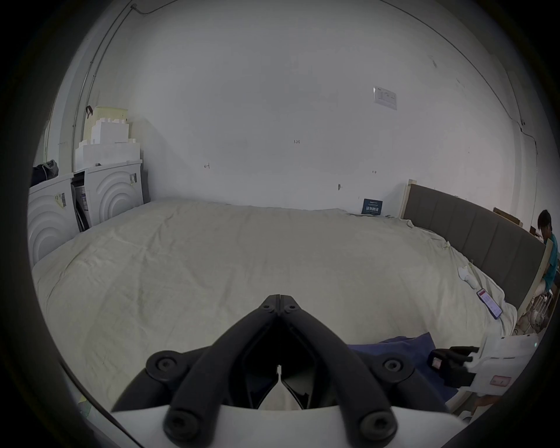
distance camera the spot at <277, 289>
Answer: 389 mm.
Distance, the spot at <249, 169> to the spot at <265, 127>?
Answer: 321 mm.
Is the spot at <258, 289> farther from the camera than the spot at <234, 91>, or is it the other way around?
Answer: The spot at <234, 91>.
